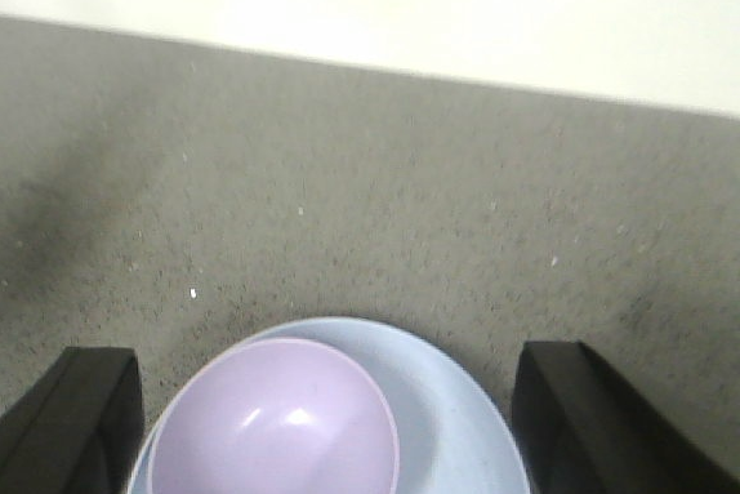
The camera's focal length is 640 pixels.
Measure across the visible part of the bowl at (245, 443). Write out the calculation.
Actual size ~ 13.2 cm
Endpoints: (154, 443), (397, 443)
Size in the image = 397 - 154 = 243 px
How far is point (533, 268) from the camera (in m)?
0.461
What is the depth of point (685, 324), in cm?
42.4
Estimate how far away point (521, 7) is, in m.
0.520
